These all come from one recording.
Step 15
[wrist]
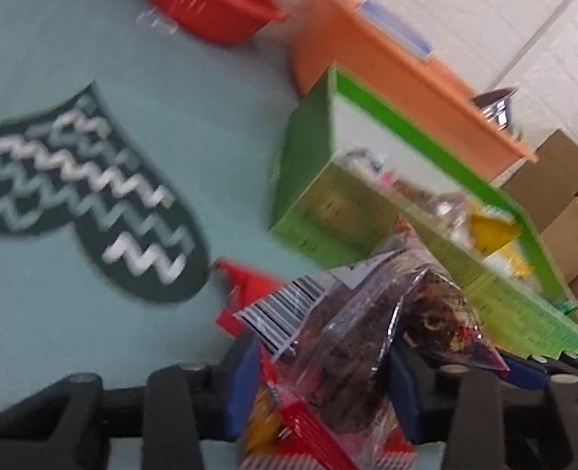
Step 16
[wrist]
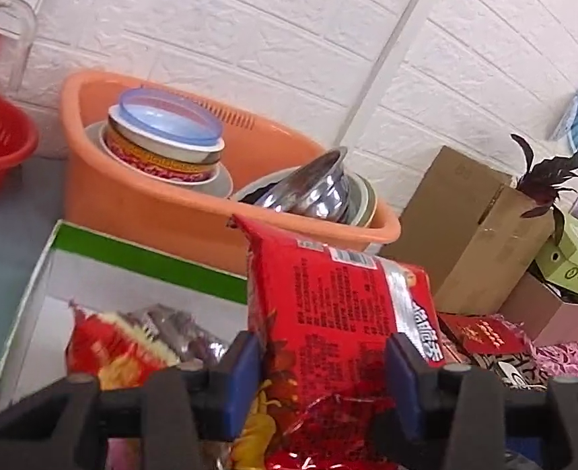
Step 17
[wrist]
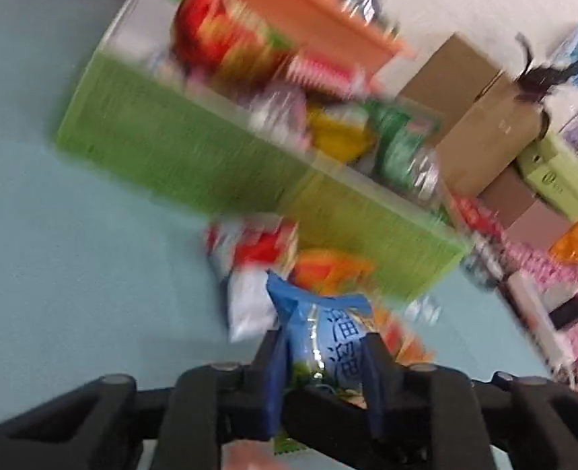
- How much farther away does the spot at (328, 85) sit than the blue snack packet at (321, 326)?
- About 160 mm.
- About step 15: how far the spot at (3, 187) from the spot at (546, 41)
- About 848 mm.
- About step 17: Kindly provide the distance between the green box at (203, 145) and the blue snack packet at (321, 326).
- About 142 mm.
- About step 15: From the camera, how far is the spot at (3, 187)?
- About 209 mm.
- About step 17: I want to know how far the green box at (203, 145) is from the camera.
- About 261 mm.
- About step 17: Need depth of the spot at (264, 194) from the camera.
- About 288 mm.
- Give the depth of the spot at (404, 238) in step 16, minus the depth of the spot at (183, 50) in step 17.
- 575 mm.
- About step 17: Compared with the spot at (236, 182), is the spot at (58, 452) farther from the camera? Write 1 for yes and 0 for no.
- 0
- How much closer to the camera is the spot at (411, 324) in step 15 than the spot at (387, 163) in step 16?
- 648 mm.
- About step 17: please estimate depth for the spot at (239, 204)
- About 291 mm.
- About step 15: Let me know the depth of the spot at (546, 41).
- About 743 mm.
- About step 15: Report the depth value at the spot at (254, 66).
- About 534 mm.
